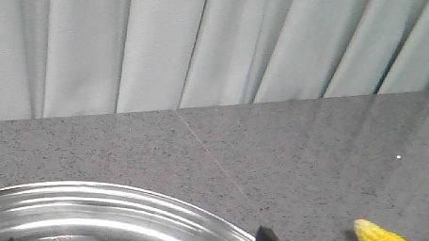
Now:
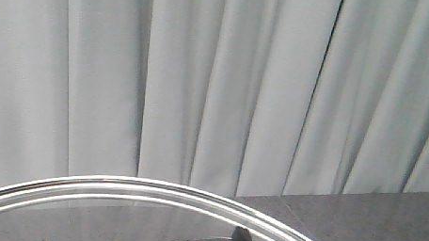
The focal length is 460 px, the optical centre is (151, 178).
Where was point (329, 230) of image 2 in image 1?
[240, 153]
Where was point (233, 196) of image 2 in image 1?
[113, 112]
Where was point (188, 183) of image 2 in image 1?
[42, 95]
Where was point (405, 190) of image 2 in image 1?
[327, 95]
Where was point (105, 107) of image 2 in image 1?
out of view
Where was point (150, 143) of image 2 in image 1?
out of view
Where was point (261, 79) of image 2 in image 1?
out of view
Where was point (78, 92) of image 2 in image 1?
out of view
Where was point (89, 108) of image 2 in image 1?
out of view
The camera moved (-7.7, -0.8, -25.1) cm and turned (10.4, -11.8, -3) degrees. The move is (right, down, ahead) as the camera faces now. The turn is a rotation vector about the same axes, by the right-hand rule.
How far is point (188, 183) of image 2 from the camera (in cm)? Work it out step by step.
Match in image 1: (42, 95)
Lens distortion: small
Without the rotation = (42, 95) rotated by (-10.4, 11.8, 3) degrees = (142, 178)
Shift in x = 142 − 188 = -46 px
Pixels from centre = 142 − 151 = -9 px
Depth = (focal length × move right − pixels from centre × move ahead) ÷ shift = (460 × (-7.7) − (-9) × (-25.1)) ÷ (-46) = (-3542 − 225.9) ÷ (-46) = -3767.9 ÷ (-46) = 81.9 cm
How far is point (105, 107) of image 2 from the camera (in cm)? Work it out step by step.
Match in image 1: out of view, so can't triangulate
Estimated depth ≈ 71.3 cm
